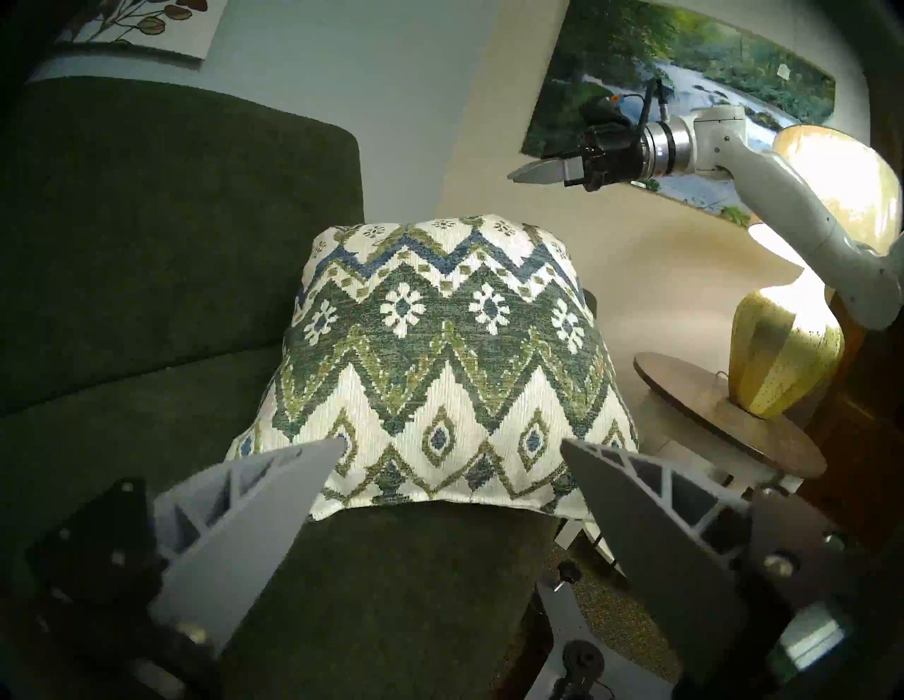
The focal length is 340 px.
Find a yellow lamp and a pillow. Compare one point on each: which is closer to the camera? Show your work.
Yellow lamp: at (786, 334), depth ~ 69.2 cm
Pillow: at (444, 346), depth ~ 30.3 cm
Compare the depths: 30.3 < 69.2
Answer: pillow
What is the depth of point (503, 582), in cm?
33.0
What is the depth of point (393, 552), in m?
0.312
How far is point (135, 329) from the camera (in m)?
0.405
